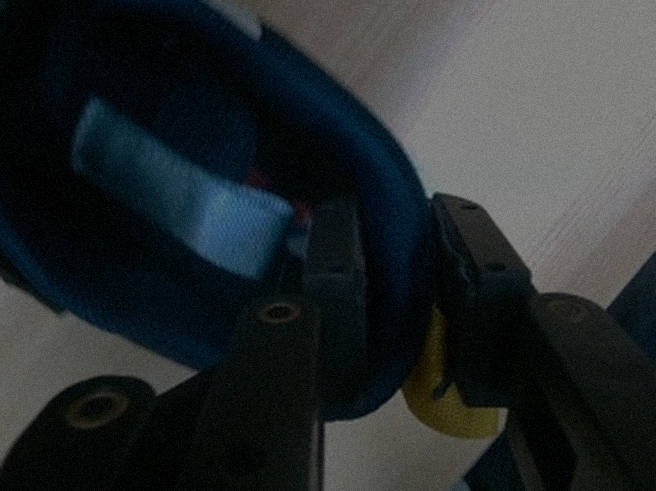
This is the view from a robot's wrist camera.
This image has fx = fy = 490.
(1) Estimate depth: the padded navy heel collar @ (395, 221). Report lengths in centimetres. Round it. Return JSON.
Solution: {"result_cm": 11}
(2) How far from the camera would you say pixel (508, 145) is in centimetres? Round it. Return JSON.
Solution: {"result_cm": 18}
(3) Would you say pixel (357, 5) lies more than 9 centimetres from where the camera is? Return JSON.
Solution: {"result": true}
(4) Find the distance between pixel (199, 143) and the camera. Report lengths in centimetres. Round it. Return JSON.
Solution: {"result_cm": 16}
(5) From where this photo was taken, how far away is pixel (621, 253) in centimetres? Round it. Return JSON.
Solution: {"result_cm": 19}
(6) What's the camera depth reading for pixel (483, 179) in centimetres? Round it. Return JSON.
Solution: {"result_cm": 18}
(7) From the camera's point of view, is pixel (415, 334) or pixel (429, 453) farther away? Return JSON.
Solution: {"result": "pixel (429, 453)"}
